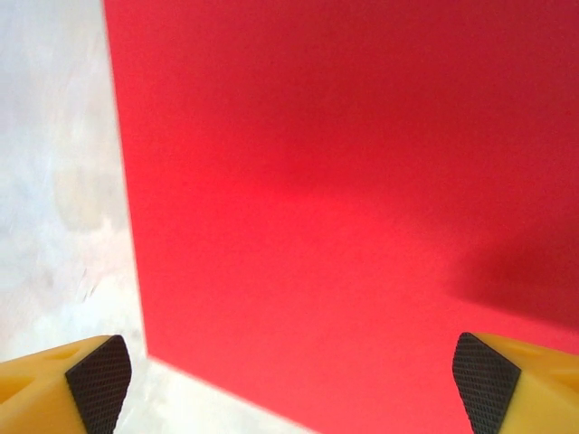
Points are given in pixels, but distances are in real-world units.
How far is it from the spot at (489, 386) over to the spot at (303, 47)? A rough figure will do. 95 mm
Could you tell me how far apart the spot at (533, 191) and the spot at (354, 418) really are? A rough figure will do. 108 mm
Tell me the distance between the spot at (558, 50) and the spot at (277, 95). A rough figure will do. 68 mm
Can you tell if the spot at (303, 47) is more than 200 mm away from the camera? no
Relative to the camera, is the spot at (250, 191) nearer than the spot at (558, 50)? no
